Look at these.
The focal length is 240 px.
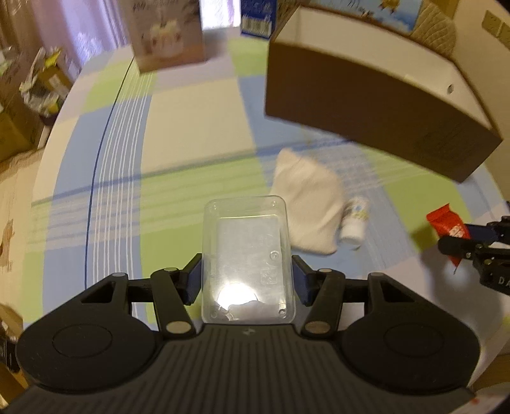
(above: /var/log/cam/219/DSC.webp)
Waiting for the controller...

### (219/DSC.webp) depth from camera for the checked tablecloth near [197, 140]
29 cm

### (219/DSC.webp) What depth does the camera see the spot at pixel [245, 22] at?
43 cm

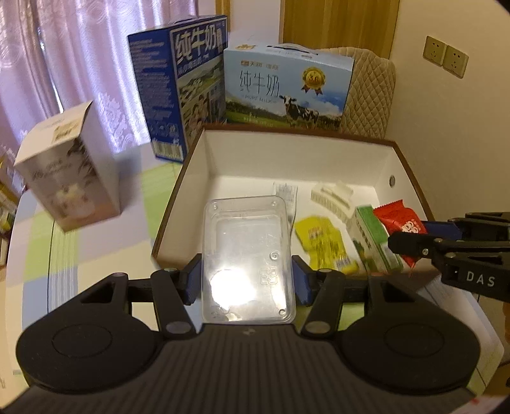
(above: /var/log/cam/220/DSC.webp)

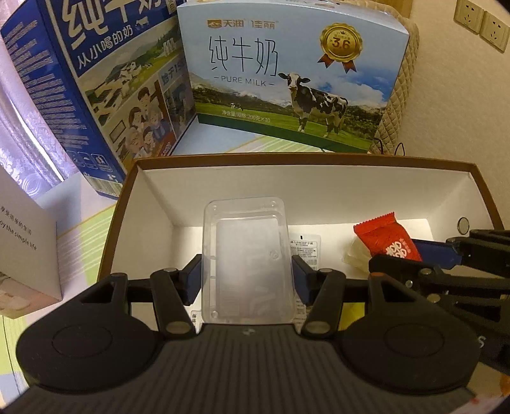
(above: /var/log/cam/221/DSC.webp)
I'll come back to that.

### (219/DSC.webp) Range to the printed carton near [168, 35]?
32 cm

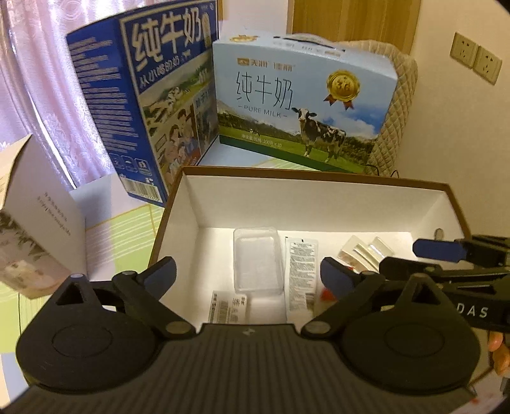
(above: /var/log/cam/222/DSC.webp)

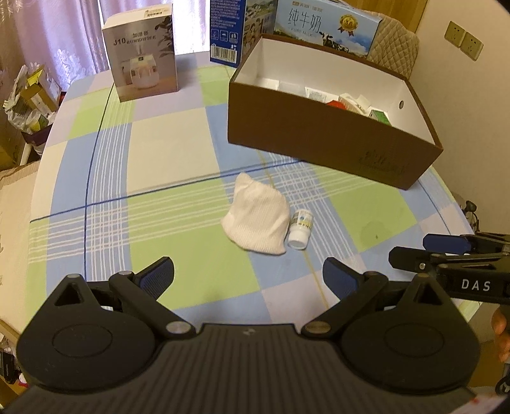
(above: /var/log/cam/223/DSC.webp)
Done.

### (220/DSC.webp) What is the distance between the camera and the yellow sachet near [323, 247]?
33 cm

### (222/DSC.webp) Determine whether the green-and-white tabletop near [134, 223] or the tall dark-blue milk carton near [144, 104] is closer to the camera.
The tall dark-blue milk carton

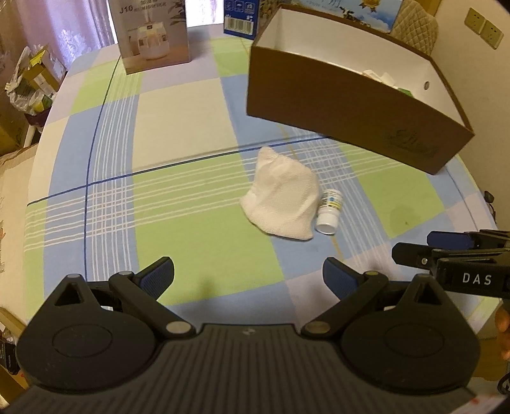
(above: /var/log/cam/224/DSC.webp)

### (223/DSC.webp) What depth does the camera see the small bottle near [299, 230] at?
29 cm

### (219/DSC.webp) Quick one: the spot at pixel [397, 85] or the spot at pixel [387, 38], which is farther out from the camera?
The spot at pixel [387, 38]

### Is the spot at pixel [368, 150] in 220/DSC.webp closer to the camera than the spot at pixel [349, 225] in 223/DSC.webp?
Nope

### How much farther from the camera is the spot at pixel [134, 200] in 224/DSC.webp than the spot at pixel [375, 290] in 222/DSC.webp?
19 cm

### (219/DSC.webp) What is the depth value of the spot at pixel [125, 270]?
21 cm

